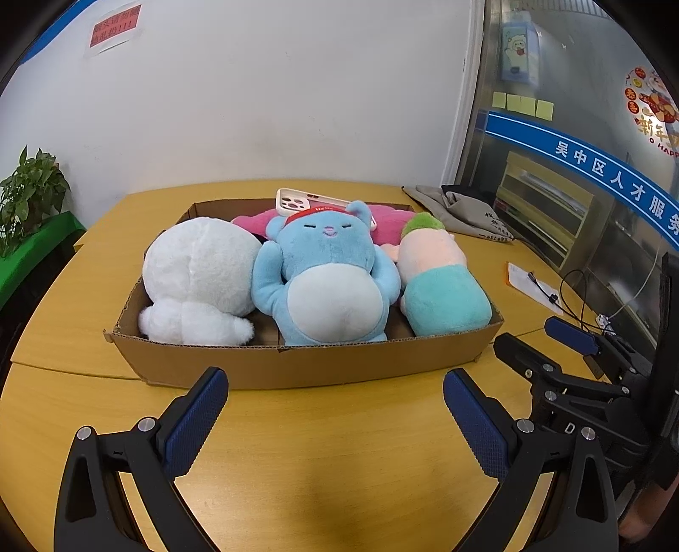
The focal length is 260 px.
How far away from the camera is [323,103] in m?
0.725

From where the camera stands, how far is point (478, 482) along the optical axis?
19.5 centimetres

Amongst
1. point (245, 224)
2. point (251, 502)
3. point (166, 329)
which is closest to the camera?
point (251, 502)

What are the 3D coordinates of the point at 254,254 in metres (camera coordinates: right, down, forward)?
(-0.094, -0.044, 0.287)

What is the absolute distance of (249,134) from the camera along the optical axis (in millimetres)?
740

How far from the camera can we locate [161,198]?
678 mm

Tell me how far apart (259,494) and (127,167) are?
1.067 meters

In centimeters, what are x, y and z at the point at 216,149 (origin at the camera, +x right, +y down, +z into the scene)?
(-41.6, -49.5, 73.9)

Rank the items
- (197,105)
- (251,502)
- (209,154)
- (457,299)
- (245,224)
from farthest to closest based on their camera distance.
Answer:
(209,154) > (197,105) > (245,224) > (457,299) > (251,502)

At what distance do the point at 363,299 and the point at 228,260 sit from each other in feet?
0.484

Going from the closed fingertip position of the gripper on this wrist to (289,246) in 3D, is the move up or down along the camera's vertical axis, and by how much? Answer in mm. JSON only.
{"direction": "up", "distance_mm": 84}

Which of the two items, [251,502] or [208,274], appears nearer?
[251,502]

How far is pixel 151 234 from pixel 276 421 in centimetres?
51.6

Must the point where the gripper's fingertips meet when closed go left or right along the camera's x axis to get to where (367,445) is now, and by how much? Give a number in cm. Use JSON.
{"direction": "right", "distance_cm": 3.1}

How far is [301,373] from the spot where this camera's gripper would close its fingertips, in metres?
0.132

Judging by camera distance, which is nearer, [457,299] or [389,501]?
[389,501]

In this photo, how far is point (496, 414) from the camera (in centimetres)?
7.2

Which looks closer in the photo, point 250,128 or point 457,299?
point 457,299

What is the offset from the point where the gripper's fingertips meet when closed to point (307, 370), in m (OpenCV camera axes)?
(-0.028, 0.042, 0.118)

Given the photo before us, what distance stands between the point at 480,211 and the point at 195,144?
1007mm

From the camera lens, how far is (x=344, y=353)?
0.237 meters

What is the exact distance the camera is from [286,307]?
0.265 meters

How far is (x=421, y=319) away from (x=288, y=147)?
31.20 inches

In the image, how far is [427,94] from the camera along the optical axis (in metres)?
0.751

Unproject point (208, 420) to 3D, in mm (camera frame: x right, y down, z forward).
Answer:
(-51, 51, 86)

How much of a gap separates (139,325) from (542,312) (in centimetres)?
71.6

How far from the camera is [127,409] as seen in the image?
203 mm
